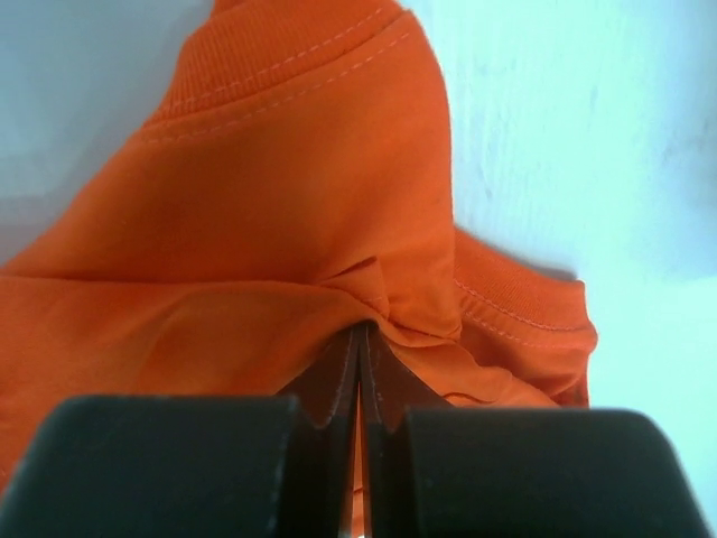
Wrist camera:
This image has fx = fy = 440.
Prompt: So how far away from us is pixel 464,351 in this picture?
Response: 167 millimeters or so.

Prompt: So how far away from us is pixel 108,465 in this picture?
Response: 31 millimeters or so.

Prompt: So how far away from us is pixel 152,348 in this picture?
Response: 124 millimeters or so.

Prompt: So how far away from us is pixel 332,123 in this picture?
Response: 113 millimeters or so.

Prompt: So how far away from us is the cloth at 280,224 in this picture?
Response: 122 millimeters or so.

